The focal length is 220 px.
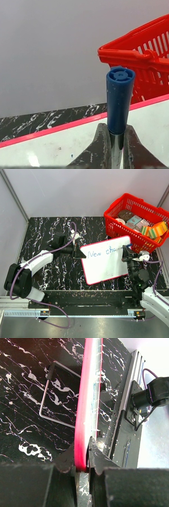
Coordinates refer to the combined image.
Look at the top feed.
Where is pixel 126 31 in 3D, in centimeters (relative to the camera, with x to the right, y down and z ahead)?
(11.7, -14.6, 61.7)

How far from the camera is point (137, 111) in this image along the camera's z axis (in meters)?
0.232

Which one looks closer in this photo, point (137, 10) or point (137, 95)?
point (137, 95)

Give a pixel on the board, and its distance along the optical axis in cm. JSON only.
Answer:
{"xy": [51, 146], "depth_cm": 24.4}

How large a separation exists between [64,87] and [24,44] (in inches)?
7.17

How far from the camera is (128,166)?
85mm

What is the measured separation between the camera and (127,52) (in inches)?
13.57

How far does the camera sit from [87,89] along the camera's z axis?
749mm

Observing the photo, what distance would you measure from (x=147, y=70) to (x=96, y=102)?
1.441 ft

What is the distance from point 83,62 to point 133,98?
12.14 inches

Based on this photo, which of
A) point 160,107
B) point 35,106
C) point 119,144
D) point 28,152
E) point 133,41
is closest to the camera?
point 119,144

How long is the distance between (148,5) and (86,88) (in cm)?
32.5

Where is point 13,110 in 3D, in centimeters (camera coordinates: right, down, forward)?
(-26.9, 10.2, 90.3)

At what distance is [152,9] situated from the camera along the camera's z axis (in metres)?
0.568

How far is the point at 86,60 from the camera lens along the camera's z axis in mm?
699

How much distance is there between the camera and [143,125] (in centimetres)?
22.5

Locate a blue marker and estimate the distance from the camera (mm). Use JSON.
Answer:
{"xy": [119, 99], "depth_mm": 99}

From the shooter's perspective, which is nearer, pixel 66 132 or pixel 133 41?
pixel 66 132

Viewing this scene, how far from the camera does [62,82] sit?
2.515 feet
